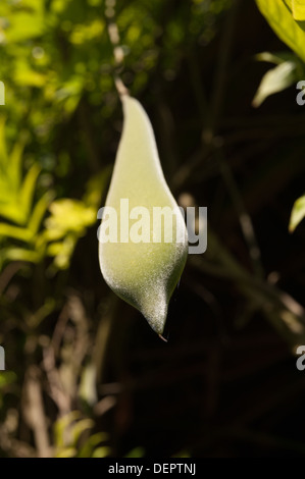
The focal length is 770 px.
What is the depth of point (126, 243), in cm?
27.1
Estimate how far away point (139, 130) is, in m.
0.314
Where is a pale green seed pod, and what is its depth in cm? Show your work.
Pixel: (148, 236)
Opposite edges: (132, 98), (154, 330)
Size in the image = sqrt((154 - 132)^2 + (330 - 98)^2) = 233 px
Actual size: about 8.2 cm
Distance = focal length * actual size / size in the image = 770 * 8.2 / 233 = 27.1 cm
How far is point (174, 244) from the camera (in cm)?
26.2
